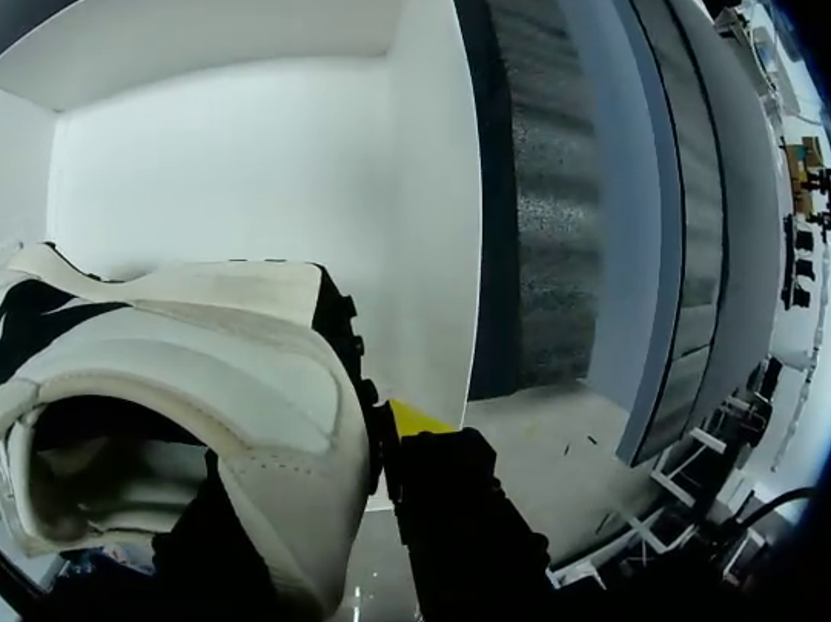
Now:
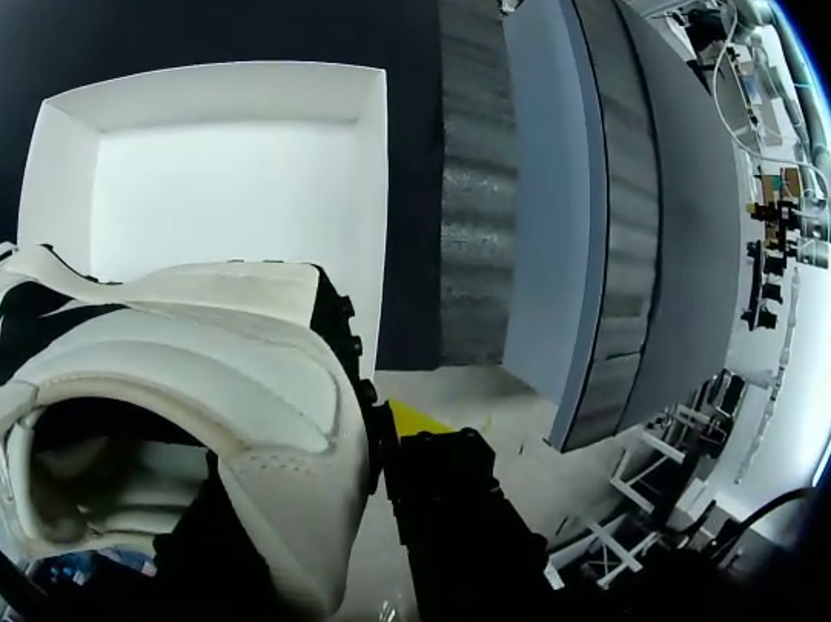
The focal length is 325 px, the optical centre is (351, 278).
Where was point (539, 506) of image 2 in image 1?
[583, 505]
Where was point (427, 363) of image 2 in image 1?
[506, 386]
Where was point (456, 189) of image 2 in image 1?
[529, 147]
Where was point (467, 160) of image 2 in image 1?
[536, 110]
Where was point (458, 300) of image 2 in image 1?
[541, 298]
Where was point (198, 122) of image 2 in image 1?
[172, 78]
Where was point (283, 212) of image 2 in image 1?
[292, 185]
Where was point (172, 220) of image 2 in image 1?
[141, 210]
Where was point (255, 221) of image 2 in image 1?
[252, 201]
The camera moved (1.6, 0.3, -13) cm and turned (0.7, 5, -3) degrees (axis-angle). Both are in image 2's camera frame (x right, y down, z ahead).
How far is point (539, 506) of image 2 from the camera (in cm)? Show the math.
Match in image 1: (583, 505)
Lens distortion: too large to triangulate
Depth ≈ 155.7 cm
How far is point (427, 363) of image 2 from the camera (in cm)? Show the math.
Match in image 1: (506, 386)
Lens distortion: too large to triangulate
Depth ≈ 43.0 cm
